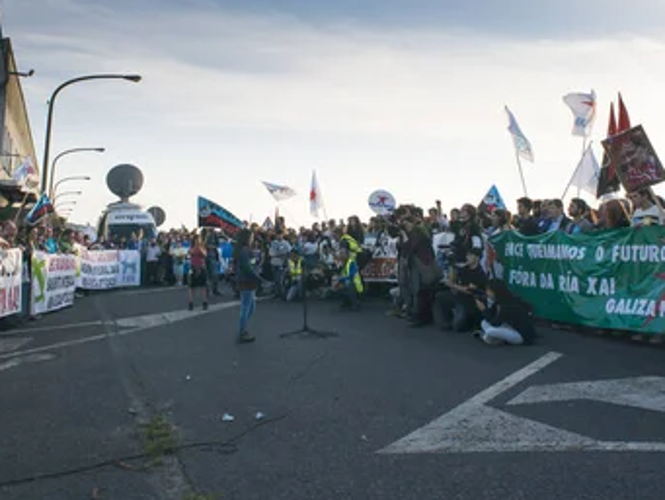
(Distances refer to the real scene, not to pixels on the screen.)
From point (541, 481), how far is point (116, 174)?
4285 centimetres

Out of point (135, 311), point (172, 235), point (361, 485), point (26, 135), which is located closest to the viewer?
point (361, 485)

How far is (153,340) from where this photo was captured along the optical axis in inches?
444

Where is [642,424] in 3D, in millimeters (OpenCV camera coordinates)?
(2354, 1319, 5866)

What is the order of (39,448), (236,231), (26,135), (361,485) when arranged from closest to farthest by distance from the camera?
(361,485)
(39,448)
(236,231)
(26,135)

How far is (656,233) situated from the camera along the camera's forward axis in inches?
404

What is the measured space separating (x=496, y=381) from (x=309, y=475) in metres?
3.46

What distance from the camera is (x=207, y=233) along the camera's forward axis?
2335cm

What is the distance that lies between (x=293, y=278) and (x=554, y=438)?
12.7 meters

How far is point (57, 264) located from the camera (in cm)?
1687

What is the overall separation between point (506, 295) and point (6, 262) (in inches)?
322

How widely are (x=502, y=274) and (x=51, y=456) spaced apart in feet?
33.0

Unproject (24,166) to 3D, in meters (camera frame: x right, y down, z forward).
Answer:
(-9.21, -2.47, 21.49)

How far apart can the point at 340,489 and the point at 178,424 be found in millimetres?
2106

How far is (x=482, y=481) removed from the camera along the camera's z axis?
4.58m

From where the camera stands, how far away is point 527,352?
9.57 meters

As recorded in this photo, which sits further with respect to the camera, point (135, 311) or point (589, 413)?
point (135, 311)

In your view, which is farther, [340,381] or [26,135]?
[26,135]

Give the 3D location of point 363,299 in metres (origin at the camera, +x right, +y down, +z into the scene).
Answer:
(0.73, 1.18, 17.87)

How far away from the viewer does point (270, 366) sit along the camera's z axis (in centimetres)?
889

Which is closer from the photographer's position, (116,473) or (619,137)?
(116,473)

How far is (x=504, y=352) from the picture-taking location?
962 centimetres

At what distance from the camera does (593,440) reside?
17.8 feet
